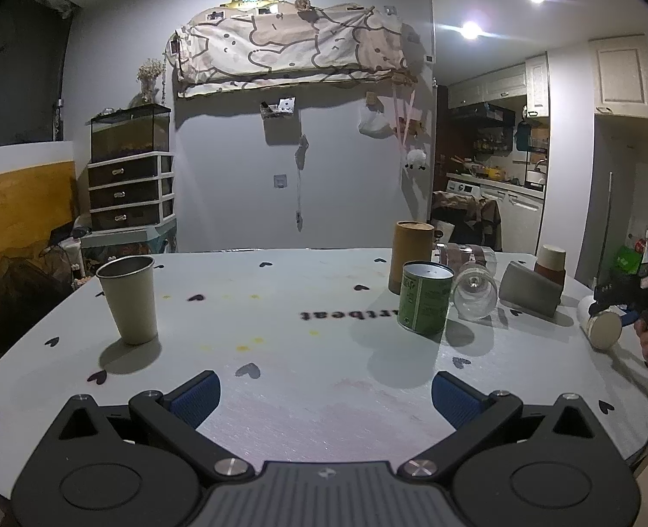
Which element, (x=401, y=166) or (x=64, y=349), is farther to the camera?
(x=401, y=166)

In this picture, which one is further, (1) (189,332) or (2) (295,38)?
(2) (295,38)

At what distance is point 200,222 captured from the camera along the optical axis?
1320 mm

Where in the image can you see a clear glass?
(475, 293)

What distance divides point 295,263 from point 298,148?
75.6 centimetres

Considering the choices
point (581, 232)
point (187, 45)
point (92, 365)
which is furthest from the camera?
point (581, 232)

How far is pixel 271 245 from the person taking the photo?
138.3 cm

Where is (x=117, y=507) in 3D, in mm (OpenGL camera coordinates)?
(-42, -47, -39)

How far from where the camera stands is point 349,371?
1.115ft

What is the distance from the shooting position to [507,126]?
268.5cm

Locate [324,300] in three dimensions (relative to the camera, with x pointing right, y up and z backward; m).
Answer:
(0.000, -0.060, -0.517)

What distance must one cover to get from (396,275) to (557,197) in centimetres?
185.3

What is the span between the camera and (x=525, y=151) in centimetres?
250.5

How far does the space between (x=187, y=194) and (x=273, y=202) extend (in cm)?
37.9

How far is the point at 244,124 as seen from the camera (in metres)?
1.21

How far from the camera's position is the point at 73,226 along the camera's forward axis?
1110 millimetres

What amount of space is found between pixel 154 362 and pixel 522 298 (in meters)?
0.58

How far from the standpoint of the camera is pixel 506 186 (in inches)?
88.87
